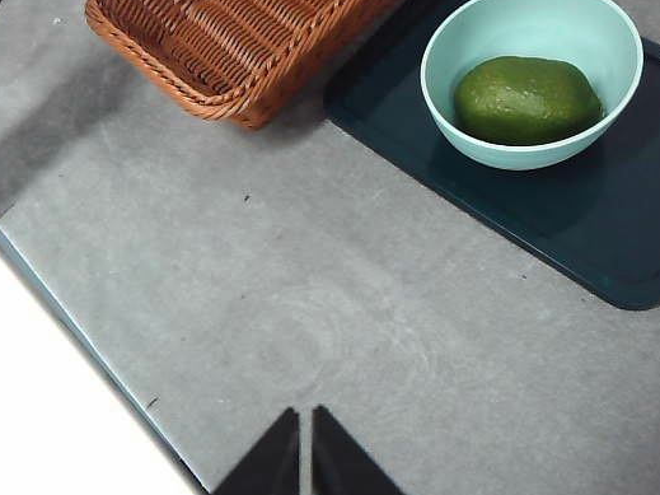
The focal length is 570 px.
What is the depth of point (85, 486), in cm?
36.6
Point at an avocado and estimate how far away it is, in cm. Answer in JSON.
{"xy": [524, 99], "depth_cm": 32.7}
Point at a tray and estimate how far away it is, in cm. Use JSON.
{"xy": [598, 214], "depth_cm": 34.5}
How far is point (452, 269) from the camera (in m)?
0.359
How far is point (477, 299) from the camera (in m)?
0.348
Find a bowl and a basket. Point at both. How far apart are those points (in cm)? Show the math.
Bowl: pixel (458, 50), depth ~ 36.4 cm
Basket: pixel (230, 37), depth ~ 46.7 cm
Gap across the image ~ 16.5 cm
Depth gap = 46.7 - 36.4 = 10.3 cm
Straight-line distance = sqrt(gap across the image**2 + depth gap**2) = sqrt(16.5**2 + 10.3**2) = 19.5 cm
